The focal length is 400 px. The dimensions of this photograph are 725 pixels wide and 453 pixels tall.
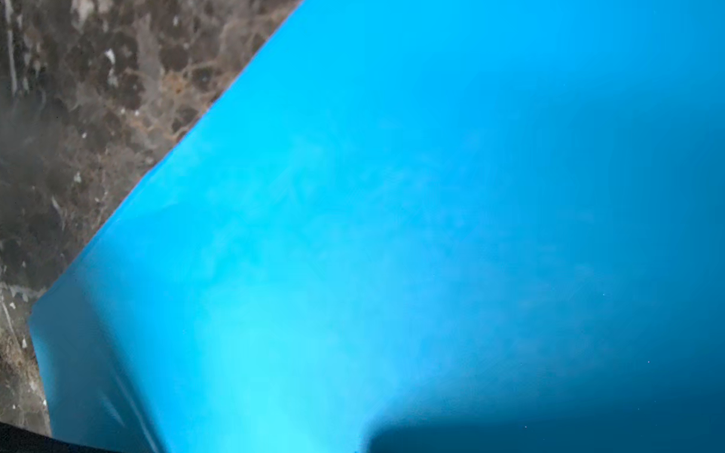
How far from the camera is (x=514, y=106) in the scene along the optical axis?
0.07 meters

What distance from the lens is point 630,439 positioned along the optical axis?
6.3 centimetres

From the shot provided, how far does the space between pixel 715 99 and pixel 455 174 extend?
0.04 meters

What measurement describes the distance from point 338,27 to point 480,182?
4.1 cm

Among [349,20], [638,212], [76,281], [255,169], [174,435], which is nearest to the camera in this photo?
[638,212]

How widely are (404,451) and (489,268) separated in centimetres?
4.4

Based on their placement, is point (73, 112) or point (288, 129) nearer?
point (288, 129)

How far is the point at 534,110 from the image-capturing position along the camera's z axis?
6.5 cm

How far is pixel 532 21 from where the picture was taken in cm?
6.4

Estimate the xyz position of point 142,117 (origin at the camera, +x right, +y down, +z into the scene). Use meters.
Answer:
(-0.069, -0.032, 0.128)

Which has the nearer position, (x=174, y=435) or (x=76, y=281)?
(x=174, y=435)

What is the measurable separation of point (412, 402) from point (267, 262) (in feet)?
0.16

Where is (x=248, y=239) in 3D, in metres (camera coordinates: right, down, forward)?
(-0.030, 0.004, 0.106)

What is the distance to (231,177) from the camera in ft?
0.35

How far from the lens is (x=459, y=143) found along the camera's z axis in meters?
0.07

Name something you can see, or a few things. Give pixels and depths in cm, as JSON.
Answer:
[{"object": "paper", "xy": [536, 190], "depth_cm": 6.6}]

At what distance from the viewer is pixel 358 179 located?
8.4 cm

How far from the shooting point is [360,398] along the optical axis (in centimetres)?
9.2
